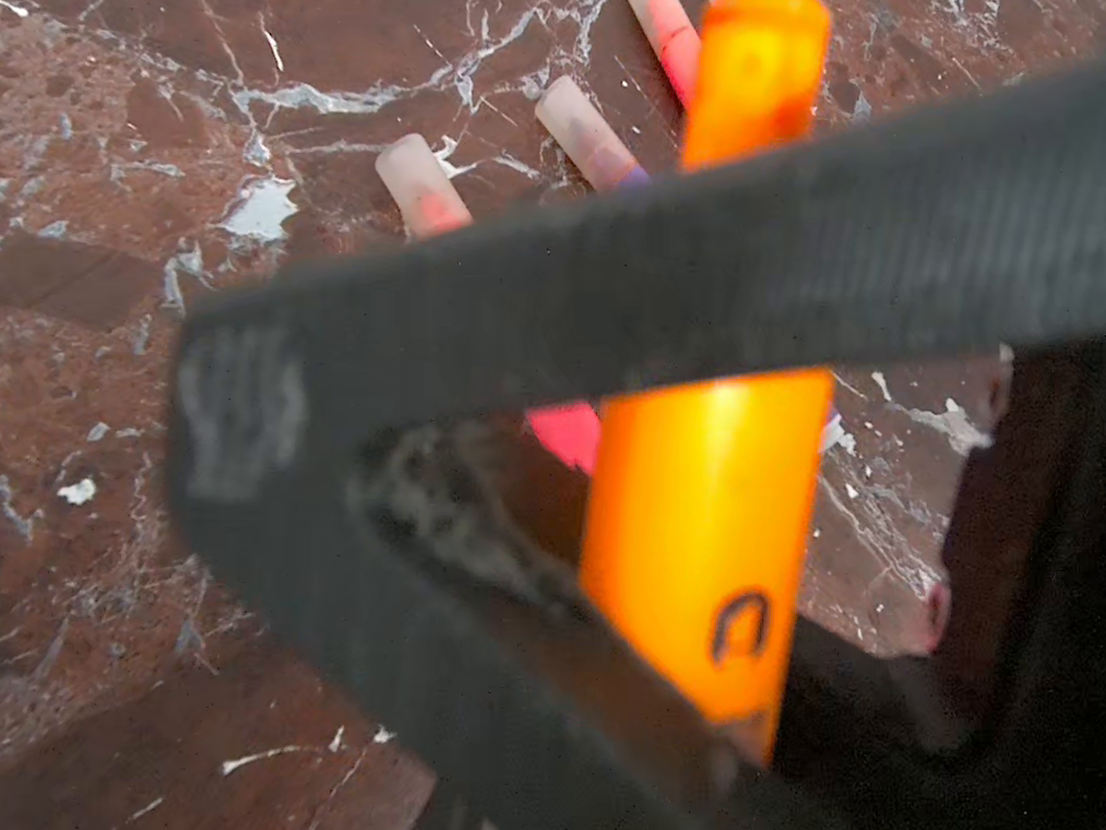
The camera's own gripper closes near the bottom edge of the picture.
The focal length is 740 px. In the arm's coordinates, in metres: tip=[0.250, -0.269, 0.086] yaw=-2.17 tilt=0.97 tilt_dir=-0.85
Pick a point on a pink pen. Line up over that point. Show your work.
Pink pen: at (657, 12)
Going straight down, the gripper lands at: (445, 798)
Gap right in the image ≈ 0.057 m
Gap up in the image ≈ 0.232 m
Image right, in the arm's axes = (cos(yaw), sin(yaw)) = (cos(-2.17), sin(-2.17)) = (-0.564, -0.826)
Image up, in the arm's axes = (-sin(yaw), cos(yaw)) = (0.826, -0.564)
Move = gap right · image right + gap up · image up = 0.057 · (-0.564, -0.826) + 0.232 · (0.826, -0.564) = (0.159, -0.178) m
Goal = tip + move = (0.250, -0.269) + (0.159, -0.178) = (0.409, -0.447) m
Distance to move = √(0.159² + (-0.178)²) = 0.239 m
Lined up before the move (within 0.02 m)? 0.239 ≥ 0.02, so no
